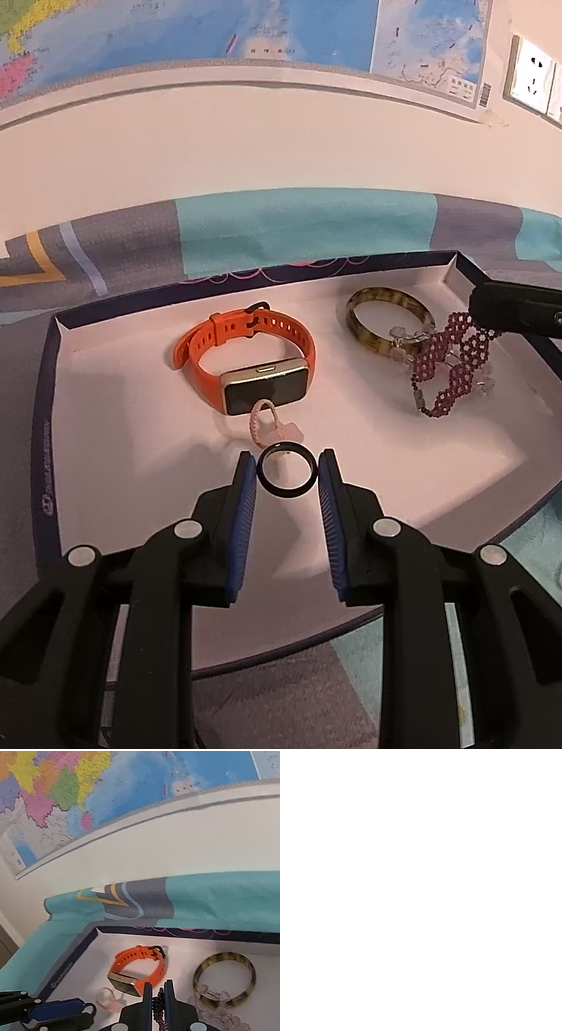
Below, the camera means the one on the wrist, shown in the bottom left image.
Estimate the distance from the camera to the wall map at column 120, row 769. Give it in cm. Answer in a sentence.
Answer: In this image, the depth of the wall map at column 120, row 769 is roughly 26.1cm.
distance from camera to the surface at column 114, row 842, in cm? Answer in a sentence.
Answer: Looking through the camera, the surface at column 114, row 842 is about 35.0cm away.
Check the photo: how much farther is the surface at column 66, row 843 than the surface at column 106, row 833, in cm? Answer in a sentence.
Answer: The extra depth of the surface at column 66, row 843 over the surface at column 106, row 833 is 6.9cm.
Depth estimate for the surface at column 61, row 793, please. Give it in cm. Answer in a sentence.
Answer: The distance from the camera to the surface at column 61, row 793 is 34.2cm.
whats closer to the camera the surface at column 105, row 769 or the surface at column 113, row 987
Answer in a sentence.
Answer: When the surface at column 105, row 769 and the surface at column 113, row 987 are compared by distance to the camera, the closer is the surface at column 113, row 987.
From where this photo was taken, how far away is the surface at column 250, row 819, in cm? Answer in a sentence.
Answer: From the viewpoint of this photo, the surface at column 250, row 819 is 21.1cm away.
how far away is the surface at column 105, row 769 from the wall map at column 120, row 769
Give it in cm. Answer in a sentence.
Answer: The wall map at column 120, row 769 and the surface at column 105, row 769 sit about 2.7cm from each other.
